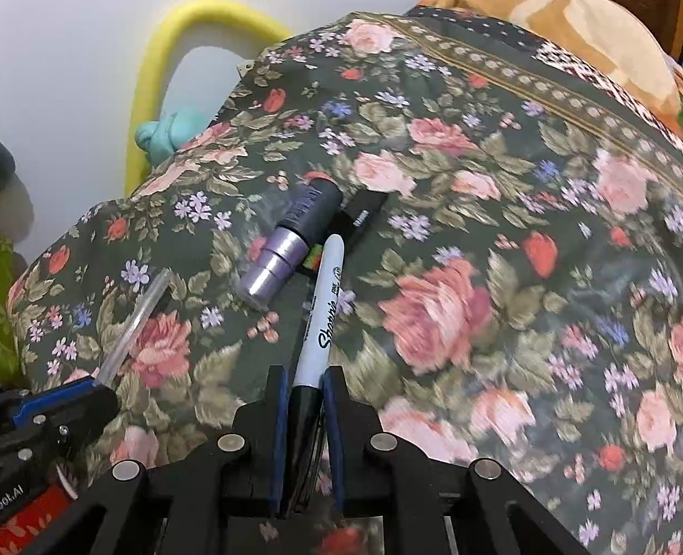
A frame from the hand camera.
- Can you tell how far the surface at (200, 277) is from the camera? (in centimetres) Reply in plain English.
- 19.8 cm.
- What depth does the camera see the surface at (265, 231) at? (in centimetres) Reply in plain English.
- That's 21.2 cm.
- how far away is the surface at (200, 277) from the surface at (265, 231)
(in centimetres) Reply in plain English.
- 5.1 cm or so.
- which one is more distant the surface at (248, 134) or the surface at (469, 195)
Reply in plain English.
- The surface at (248, 134), by depth.
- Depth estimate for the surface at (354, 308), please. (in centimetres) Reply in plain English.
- That's 17.1 cm.
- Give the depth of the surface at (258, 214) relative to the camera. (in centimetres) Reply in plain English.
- Roughly 21.3 cm from the viewpoint.
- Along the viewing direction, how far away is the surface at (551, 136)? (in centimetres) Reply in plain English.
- 23.1 cm from the camera.
